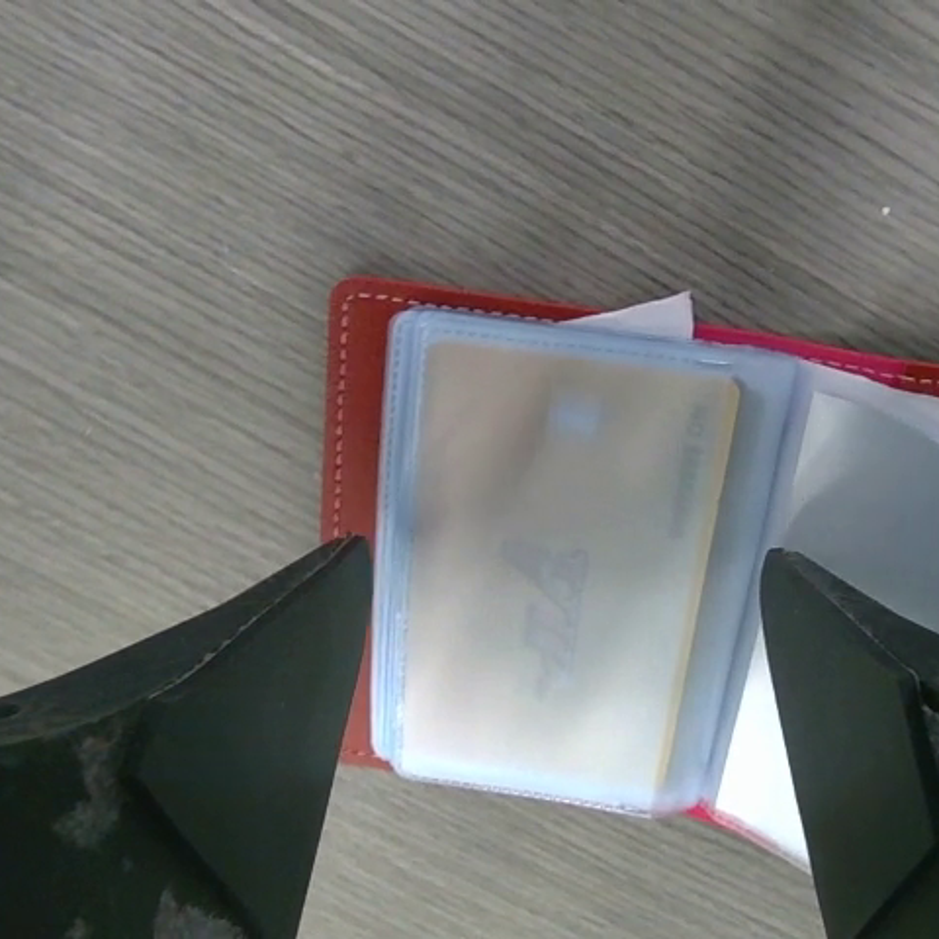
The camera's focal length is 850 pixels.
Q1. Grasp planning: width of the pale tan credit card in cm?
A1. 5.4

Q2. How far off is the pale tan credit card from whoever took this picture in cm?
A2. 15.0

